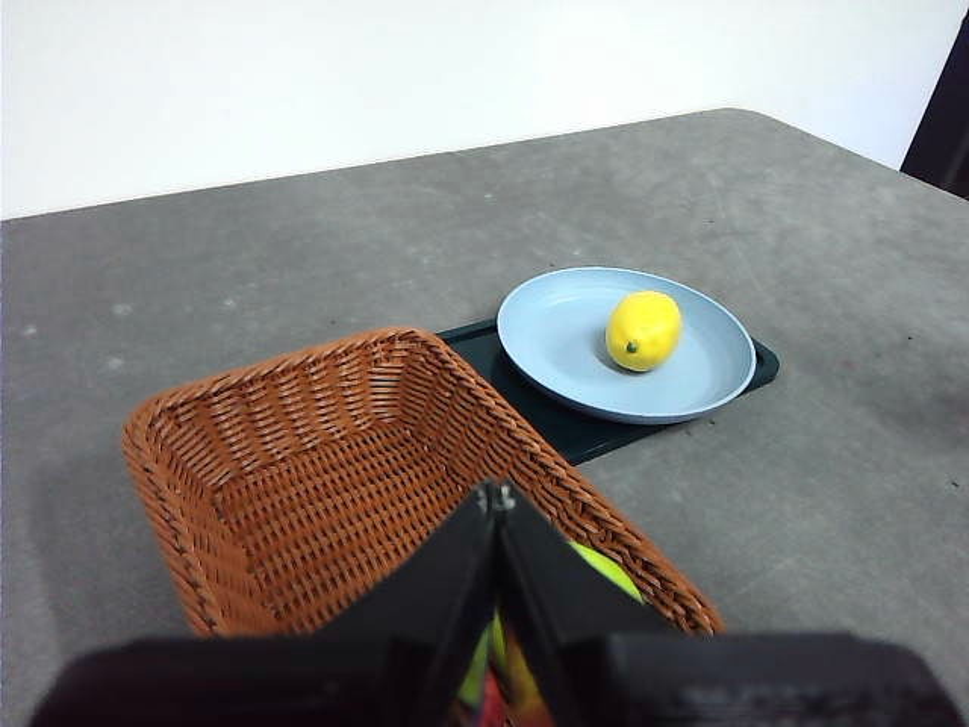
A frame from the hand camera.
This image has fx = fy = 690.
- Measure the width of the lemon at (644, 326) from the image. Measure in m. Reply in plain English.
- Just about 0.056 metres.
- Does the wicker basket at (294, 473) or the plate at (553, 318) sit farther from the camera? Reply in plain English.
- The plate, I'd say.
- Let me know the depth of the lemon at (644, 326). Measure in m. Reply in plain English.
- Looks like 0.507 metres.
